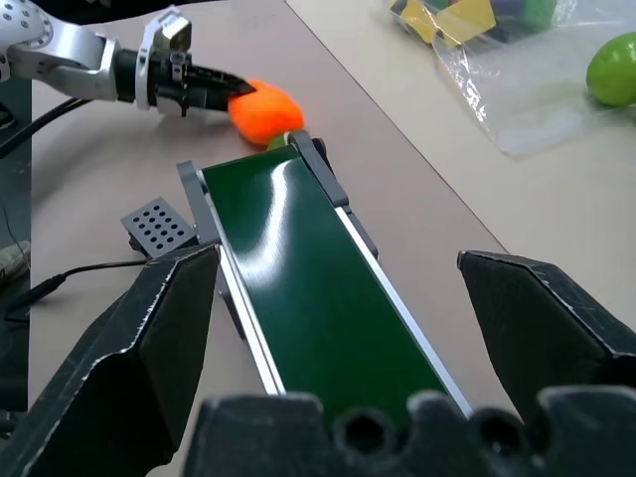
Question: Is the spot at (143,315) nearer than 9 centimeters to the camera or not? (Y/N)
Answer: Y

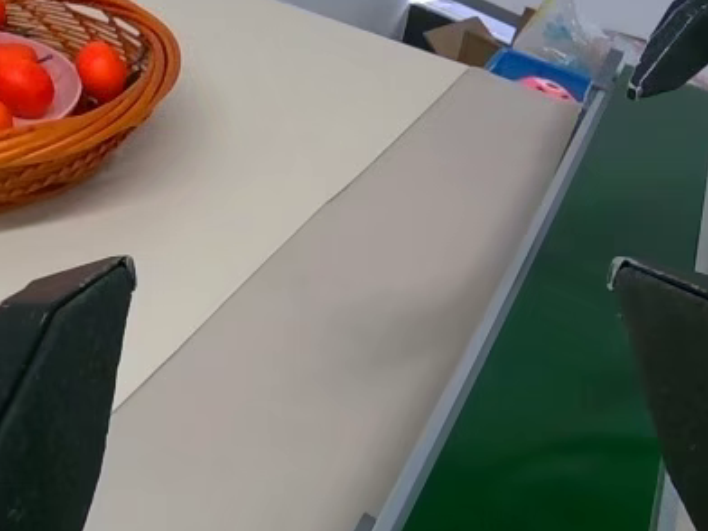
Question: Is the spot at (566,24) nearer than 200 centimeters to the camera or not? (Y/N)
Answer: Y

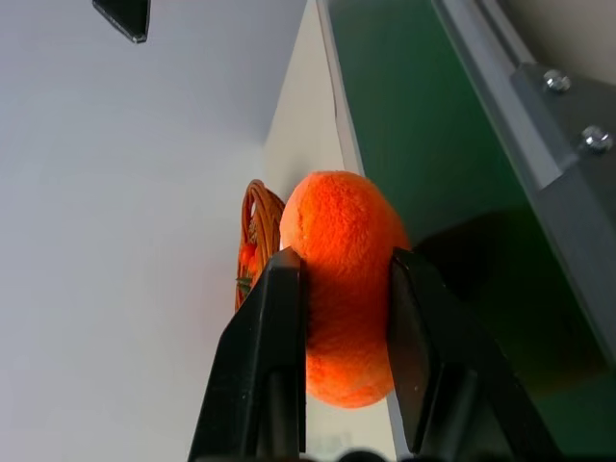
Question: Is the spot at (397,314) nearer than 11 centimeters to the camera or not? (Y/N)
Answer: Y

